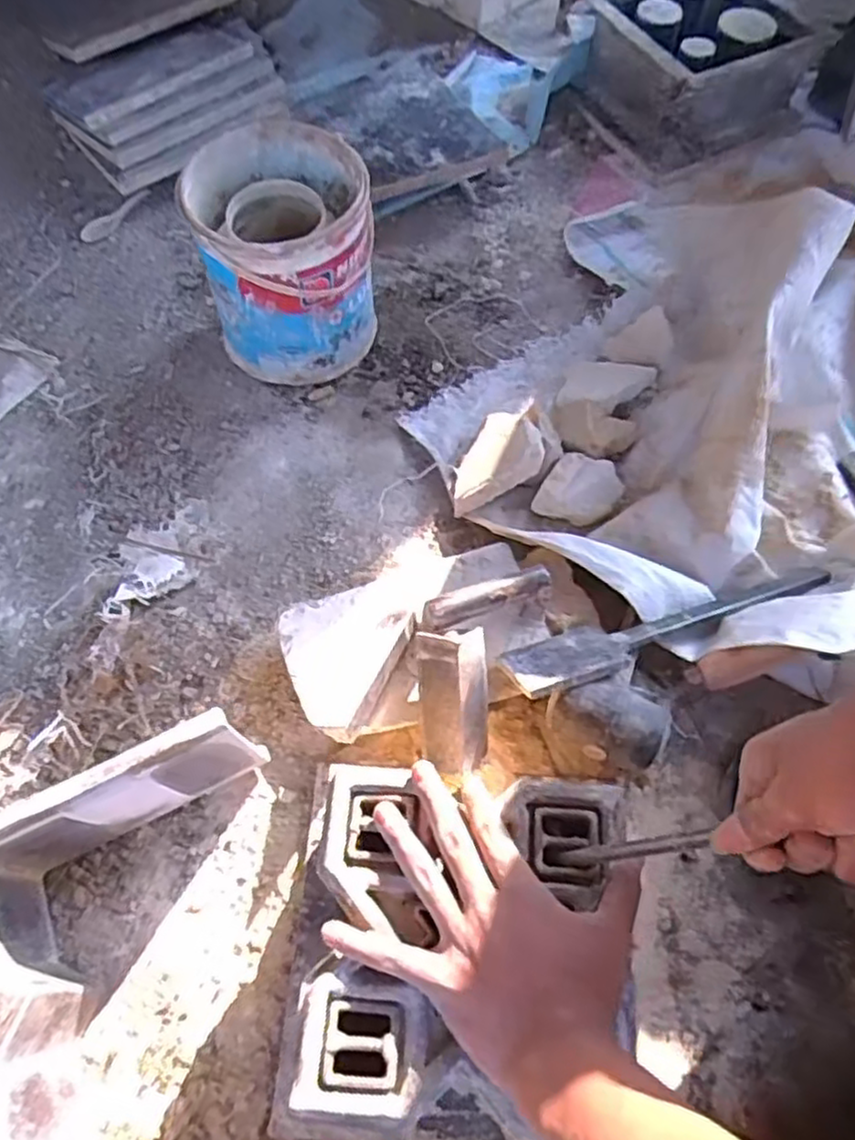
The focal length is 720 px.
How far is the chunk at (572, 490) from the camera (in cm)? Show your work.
Endpoints: (543, 480), (620, 502)
Actual size ≈ 8.0 cm
Size in the image = √((620 - 543)² + (502 - 480)²) = 80 px
Distance = focal length × actual size / size in the image = 720 × 8.0 / 80 = 72.0 cm
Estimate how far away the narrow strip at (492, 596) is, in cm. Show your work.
Endpoints: (418, 626), (548, 571)
Actual size ≈ 11.6 cm
Size in the image = √((548 - 418)² + (626 - 571)²) = 141 px
Distance = focal length × actual size / size in the image = 720 × 11.6 / 141 = 59.2 cm
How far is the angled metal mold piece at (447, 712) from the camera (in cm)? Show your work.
Endpoints: (446, 634), (454, 780)
Actual size ≈ 11.7 cm
Size in the image = √((454 - 446)² + (780 - 634)²) = 146 px
Distance = focal length × actual size / size in the image = 720 × 11.7 / 146 = 57.7 cm
